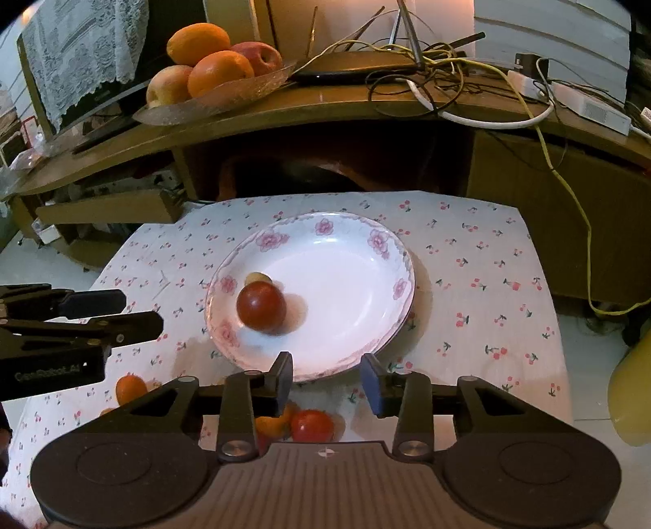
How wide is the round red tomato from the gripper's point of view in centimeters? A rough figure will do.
That'd be about 4 cm.
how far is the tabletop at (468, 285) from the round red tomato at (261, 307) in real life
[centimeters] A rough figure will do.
roughly 19 cm
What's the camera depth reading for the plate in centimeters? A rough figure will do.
29 cm or so.
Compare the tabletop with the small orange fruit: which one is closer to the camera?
The small orange fruit is closer to the camera.
